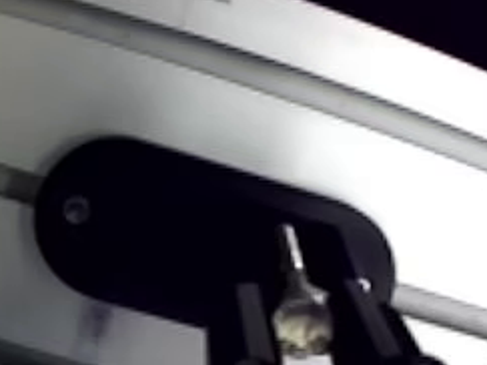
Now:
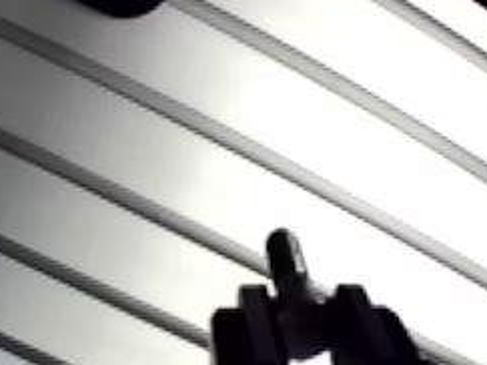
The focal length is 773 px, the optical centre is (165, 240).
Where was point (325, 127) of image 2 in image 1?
out of view
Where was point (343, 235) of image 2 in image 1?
out of view
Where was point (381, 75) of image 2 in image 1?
out of view
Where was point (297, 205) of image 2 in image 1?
out of view
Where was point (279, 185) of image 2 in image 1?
out of view
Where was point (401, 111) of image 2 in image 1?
out of view
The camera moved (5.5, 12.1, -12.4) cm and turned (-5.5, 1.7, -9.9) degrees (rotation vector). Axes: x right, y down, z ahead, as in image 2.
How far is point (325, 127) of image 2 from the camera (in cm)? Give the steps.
In image 1: out of view, so can't triangulate
Depth by eye ≈ 37.4 cm
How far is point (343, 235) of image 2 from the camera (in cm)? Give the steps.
In image 1: out of view, so can't triangulate
Depth by eye ≈ 39.2 cm
